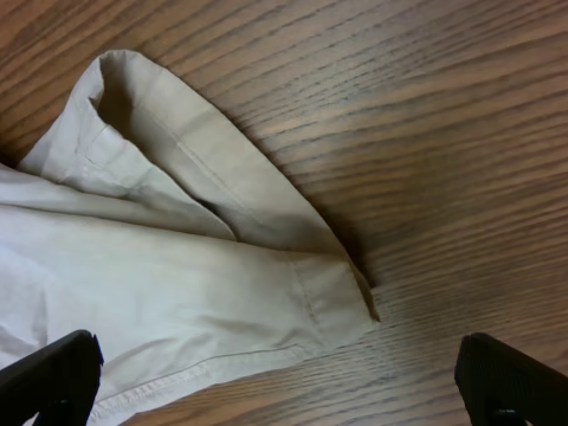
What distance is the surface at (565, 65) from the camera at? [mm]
182 millimetres
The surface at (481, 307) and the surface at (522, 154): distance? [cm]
8.5 centimetres
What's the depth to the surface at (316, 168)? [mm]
213 millimetres
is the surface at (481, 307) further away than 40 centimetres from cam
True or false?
false
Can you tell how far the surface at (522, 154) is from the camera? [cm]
19.4 centimetres
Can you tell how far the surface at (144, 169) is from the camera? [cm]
21.9 centimetres
